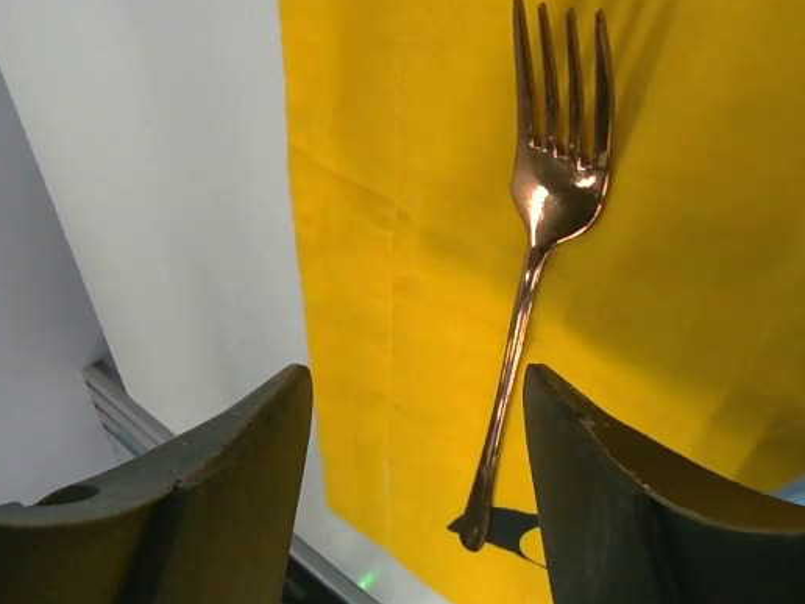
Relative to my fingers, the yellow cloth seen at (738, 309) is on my right.
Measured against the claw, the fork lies right.
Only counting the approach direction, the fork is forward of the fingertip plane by 28 millimetres.
